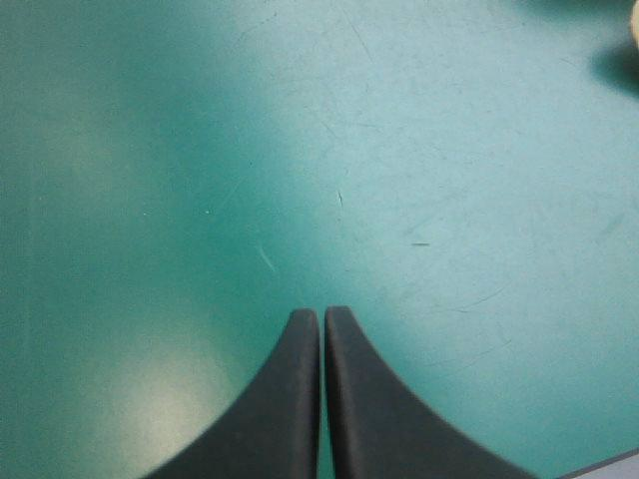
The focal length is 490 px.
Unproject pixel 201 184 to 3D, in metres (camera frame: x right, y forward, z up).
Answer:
(-0.069, 0.297, 0.019)

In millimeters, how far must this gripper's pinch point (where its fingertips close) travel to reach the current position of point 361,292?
154

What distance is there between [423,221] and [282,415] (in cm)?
21.5

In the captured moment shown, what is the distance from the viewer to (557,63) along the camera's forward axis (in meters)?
0.29

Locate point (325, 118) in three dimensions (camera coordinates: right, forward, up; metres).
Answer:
(0.006, 0.297, 0.058)

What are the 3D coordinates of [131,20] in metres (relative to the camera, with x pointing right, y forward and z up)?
(-0.121, 0.327, 0.128)

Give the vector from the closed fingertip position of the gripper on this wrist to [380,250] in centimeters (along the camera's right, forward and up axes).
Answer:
(3.5, 15.6, 1.1)

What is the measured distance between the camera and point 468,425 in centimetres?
25.2

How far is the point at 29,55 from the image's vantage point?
1.083 ft

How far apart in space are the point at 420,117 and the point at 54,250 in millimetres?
232

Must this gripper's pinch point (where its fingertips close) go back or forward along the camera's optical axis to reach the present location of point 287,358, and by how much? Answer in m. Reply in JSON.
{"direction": "back", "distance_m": 0.029}

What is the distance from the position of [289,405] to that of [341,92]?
0.809 ft

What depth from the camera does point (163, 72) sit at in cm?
31.6

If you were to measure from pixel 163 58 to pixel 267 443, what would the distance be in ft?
0.98

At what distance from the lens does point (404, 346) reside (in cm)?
26.3

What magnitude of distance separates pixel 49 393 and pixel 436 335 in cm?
21.8

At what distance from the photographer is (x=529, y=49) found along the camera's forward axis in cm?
29.2

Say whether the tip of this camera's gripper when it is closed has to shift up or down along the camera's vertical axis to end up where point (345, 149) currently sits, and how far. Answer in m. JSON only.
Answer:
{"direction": "up", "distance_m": 0.070}

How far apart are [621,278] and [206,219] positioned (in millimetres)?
228

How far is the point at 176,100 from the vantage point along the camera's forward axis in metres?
0.31

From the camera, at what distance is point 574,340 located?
10.03 inches

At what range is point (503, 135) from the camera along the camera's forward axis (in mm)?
282
